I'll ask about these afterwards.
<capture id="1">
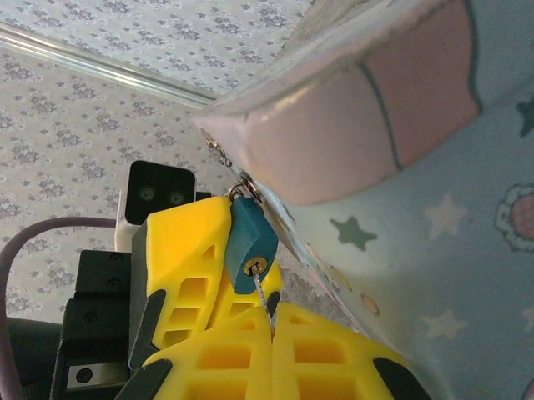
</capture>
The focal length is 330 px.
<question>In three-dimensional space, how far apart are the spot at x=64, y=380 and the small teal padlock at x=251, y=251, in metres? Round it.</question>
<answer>0.10m.</answer>
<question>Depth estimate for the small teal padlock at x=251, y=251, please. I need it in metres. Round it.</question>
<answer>0.11m.</answer>
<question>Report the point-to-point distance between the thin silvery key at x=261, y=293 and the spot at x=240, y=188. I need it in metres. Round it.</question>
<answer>0.04m.</answer>
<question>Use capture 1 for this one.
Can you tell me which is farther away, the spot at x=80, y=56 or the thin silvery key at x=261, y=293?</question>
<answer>The spot at x=80, y=56.</answer>
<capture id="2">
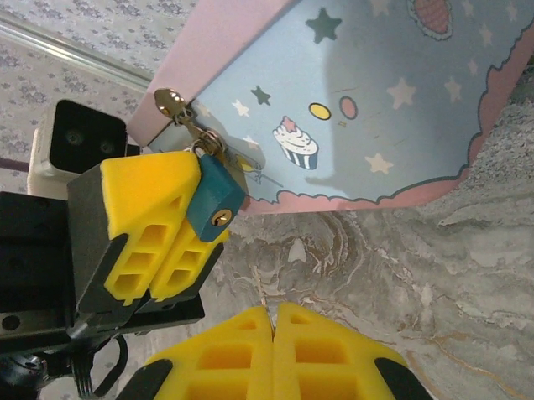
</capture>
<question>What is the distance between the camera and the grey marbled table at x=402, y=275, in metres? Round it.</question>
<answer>0.16m.</answer>
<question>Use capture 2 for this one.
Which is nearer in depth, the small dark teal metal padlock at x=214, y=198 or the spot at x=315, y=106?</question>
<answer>The spot at x=315, y=106.</answer>
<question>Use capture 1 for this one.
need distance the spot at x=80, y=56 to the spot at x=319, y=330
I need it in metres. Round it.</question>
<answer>0.85m.</answer>
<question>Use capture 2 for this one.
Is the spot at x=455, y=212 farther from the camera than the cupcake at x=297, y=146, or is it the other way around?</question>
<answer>The spot at x=455, y=212.</answer>
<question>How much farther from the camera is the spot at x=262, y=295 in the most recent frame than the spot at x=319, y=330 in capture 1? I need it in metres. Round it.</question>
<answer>0.19m.</answer>
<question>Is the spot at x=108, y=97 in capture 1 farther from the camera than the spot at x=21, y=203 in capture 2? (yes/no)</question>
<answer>Yes.</answer>
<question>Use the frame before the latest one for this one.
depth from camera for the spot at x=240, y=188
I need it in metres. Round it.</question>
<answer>0.12m.</answer>
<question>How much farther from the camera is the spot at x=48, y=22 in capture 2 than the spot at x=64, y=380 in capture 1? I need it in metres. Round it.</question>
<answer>0.54m.</answer>
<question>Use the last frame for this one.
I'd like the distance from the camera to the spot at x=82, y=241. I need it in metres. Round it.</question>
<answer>0.13m.</answer>
